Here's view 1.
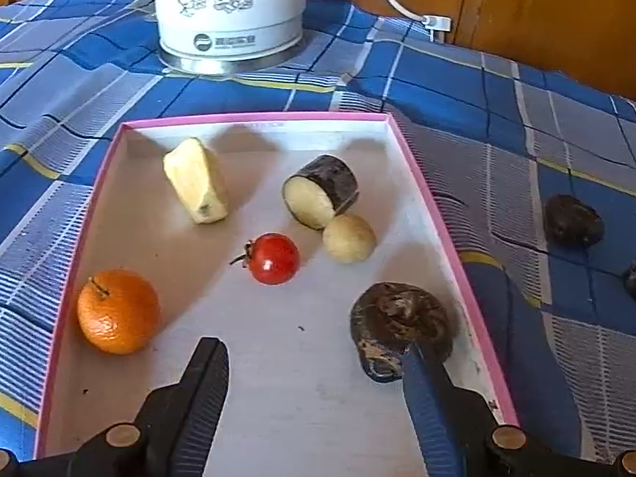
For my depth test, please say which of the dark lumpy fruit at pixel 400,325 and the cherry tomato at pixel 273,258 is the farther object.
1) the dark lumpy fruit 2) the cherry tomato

2

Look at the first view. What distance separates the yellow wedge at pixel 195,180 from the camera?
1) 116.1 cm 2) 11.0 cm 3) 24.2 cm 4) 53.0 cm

3

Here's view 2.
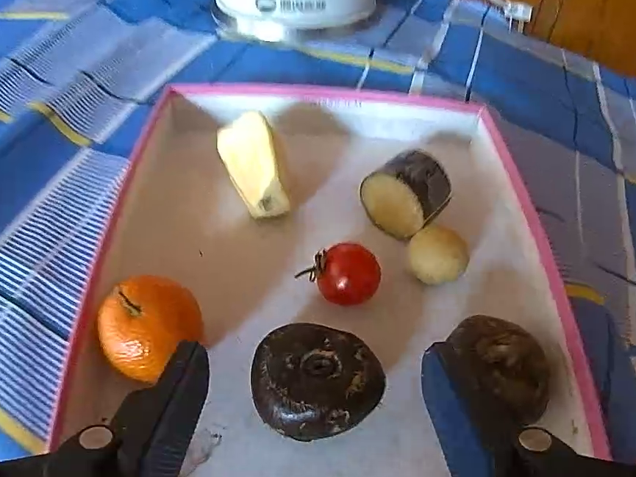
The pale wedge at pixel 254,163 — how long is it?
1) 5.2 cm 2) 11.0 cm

1

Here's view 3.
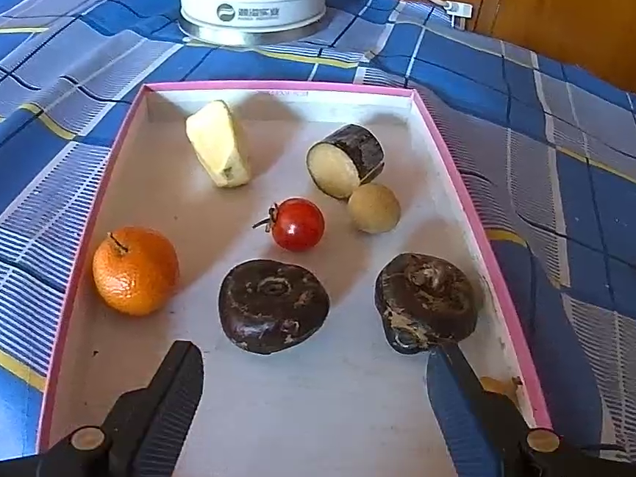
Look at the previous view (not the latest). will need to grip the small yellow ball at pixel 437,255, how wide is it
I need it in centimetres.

2.6 cm

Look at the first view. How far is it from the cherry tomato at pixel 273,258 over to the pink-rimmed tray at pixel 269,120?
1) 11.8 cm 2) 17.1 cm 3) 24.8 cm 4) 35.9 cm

1

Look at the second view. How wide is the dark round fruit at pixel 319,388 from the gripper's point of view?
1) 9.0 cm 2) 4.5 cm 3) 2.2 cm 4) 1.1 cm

2

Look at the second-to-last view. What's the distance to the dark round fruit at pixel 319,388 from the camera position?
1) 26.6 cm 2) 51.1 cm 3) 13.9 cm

3

